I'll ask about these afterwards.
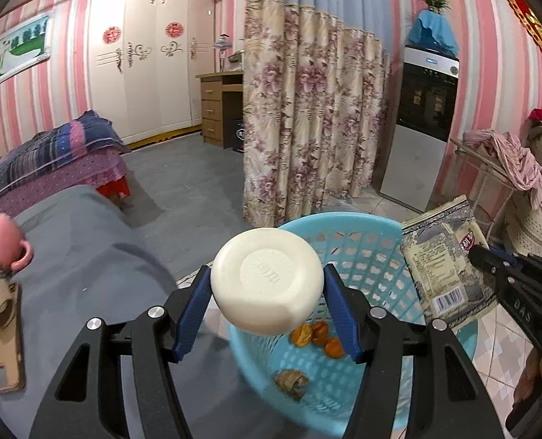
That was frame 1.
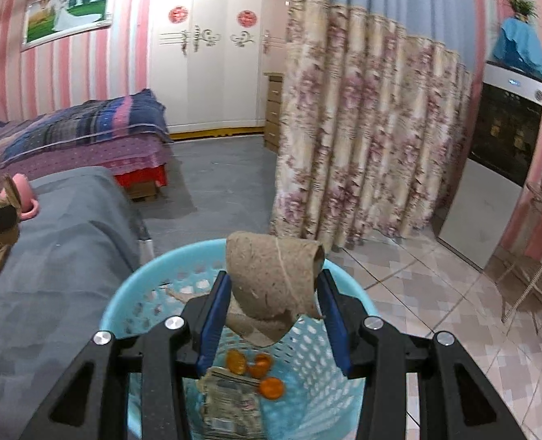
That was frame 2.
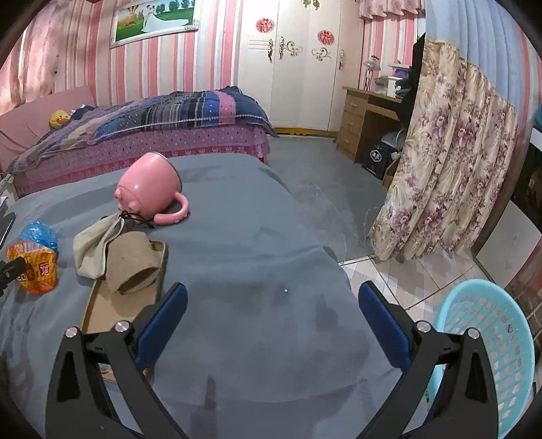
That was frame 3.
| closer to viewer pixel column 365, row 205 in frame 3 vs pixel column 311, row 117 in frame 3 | Pixel column 365, row 205 in frame 3. |
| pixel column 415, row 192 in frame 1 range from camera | 1191mm. |
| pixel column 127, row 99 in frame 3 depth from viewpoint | 2111mm. |
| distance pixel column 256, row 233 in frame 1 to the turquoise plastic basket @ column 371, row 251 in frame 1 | 220mm. |
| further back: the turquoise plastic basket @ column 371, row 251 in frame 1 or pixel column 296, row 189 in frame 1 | Pixel column 296, row 189 in frame 1. |
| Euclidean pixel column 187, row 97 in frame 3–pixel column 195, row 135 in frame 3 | 515mm. |
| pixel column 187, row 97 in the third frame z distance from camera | 1207mm. |
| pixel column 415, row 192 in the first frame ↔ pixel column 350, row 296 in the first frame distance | 1425mm. |
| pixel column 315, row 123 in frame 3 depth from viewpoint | 2485mm. |
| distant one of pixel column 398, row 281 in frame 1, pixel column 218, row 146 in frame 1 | Pixel column 218, row 146 in frame 1. |
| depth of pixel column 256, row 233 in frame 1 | 121mm. |
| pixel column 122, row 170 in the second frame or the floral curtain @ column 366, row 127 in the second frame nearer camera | The floral curtain @ column 366, row 127 in the second frame. |
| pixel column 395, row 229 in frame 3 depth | 719mm. |
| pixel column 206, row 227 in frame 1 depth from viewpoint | 1054mm. |
